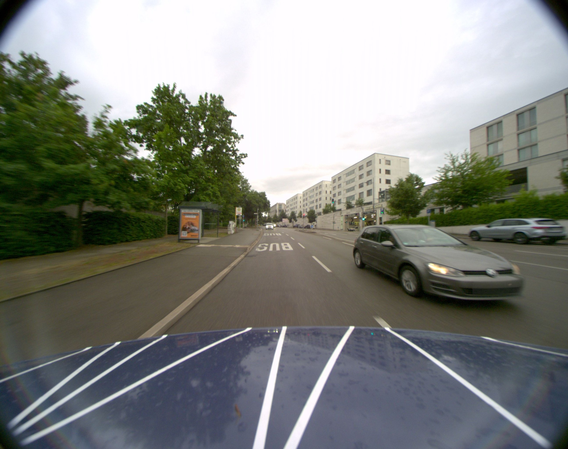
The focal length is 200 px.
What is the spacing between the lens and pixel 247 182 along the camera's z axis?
76039 millimetres

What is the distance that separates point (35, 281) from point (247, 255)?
22.8 feet

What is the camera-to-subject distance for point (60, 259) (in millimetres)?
7617

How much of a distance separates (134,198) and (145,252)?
276 cm

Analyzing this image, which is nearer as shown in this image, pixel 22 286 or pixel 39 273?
pixel 22 286

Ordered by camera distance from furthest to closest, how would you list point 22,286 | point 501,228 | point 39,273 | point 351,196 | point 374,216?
point 351,196
point 374,216
point 501,228
point 39,273
point 22,286

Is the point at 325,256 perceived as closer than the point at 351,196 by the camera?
Yes

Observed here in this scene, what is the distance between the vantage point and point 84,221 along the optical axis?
34.1 feet

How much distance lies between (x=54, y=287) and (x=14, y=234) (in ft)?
13.2

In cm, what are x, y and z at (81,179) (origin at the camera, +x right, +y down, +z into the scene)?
(-762, -178, 747)

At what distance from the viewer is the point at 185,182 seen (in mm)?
17956

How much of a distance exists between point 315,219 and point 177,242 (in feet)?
205

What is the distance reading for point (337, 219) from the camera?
68632mm

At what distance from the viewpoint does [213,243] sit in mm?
14240

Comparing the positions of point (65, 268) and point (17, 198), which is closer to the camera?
point (65, 268)

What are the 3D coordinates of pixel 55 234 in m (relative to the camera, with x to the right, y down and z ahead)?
(-9.14, 0.33, 7.93)

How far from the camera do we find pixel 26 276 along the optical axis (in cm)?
544

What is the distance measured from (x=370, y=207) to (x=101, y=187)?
2119 inches

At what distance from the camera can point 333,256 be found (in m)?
9.64

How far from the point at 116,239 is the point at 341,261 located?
12.0m

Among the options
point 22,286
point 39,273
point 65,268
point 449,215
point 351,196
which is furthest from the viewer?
point 351,196

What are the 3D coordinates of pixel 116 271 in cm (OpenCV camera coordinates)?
(-535, 143, 632)

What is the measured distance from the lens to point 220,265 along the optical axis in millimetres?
7688
